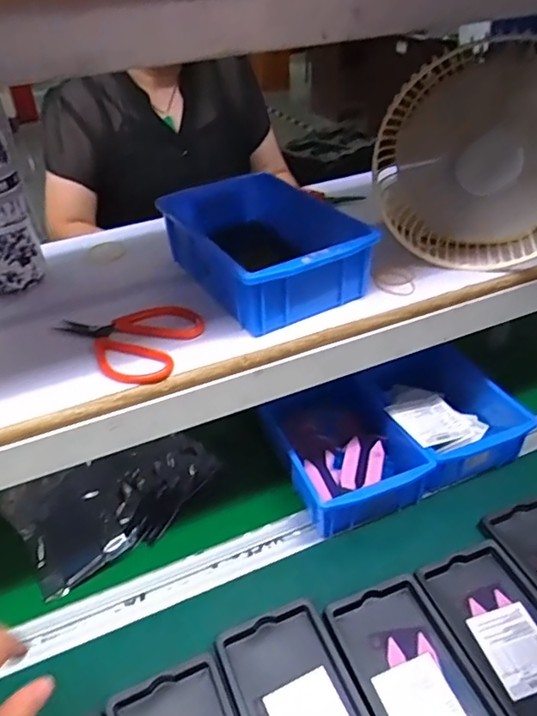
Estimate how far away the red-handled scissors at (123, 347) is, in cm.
46.5
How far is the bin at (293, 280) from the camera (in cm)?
52.3
